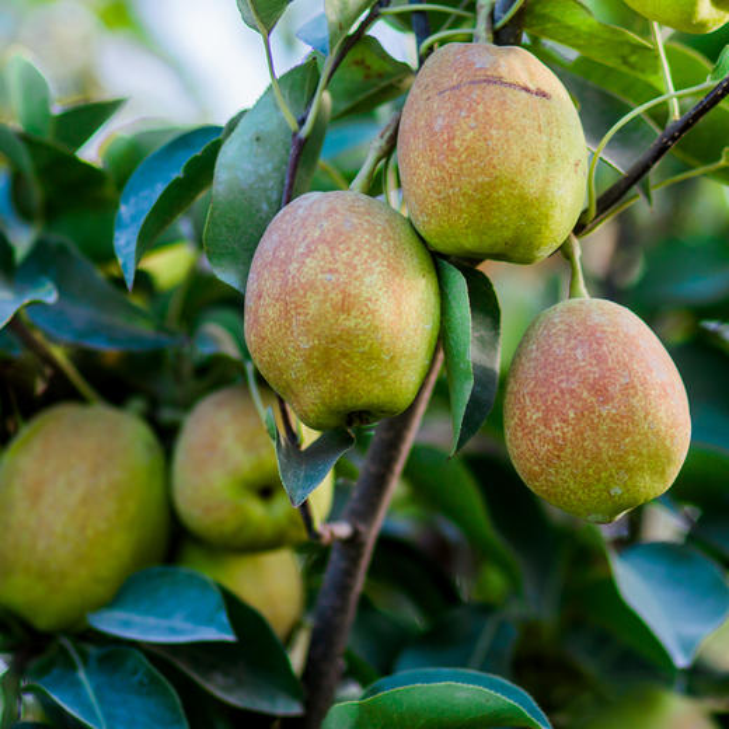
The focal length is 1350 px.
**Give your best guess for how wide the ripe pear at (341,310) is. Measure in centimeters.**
~6.3 centimeters.

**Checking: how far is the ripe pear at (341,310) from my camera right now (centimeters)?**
~42.6 centimeters.

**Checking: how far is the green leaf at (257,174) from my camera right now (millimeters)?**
~495 millimeters.

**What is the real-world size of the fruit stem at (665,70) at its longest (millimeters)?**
~37 millimeters.

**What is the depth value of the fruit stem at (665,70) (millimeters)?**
~496 millimeters.

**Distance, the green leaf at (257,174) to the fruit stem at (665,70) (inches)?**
~6.1 inches.

